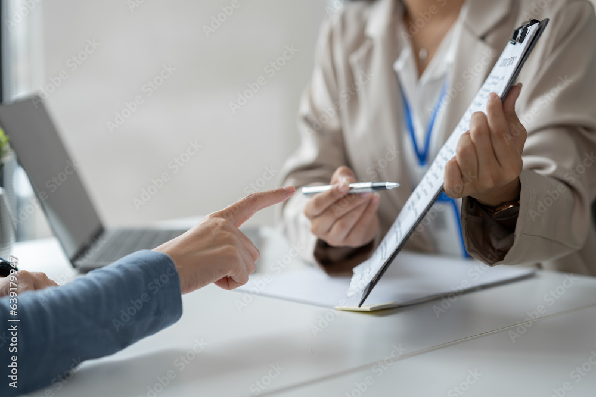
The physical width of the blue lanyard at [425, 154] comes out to 1.3 cm.
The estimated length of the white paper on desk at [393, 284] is 31.6 cm.
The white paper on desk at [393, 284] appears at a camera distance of 69.0 cm.
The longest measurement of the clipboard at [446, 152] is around 29.2 cm.
